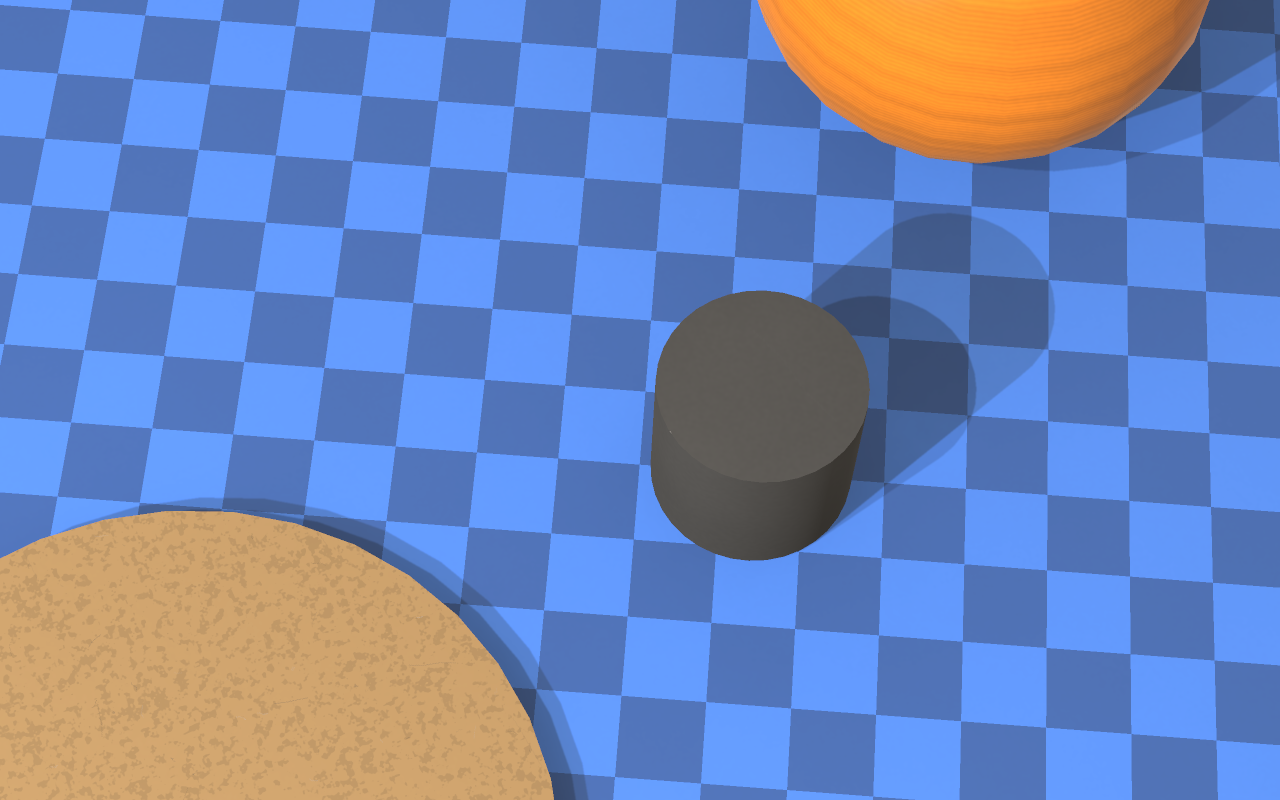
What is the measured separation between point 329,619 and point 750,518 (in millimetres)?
57

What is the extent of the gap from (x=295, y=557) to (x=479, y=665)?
29mm

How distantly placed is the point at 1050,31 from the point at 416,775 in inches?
4.95

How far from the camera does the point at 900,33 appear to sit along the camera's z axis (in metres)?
0.351

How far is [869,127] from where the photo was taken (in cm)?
37.1

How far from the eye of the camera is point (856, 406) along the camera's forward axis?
347mm

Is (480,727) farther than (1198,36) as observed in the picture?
No

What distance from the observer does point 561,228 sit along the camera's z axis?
38.7 cm

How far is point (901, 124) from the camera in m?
0.365

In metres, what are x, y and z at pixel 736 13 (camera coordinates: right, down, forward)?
(0.014, -0.058, 0.404)

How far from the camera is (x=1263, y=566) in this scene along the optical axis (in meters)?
0.366

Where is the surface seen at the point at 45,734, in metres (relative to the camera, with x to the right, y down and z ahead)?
(-0.076, 0.043, 0.348)

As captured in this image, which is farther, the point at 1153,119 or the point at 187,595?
the point at 1153,119

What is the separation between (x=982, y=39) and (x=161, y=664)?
0.439ft

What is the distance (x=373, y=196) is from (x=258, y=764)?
0.287 feet

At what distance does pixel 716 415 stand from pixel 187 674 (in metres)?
0.077

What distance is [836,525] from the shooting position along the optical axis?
368 mm

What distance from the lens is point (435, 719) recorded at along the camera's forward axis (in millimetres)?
350

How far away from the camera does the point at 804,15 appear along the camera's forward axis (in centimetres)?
36.1

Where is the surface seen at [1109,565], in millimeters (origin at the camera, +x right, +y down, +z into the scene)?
(64, 22, 366)

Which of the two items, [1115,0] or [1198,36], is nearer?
[1115,0]
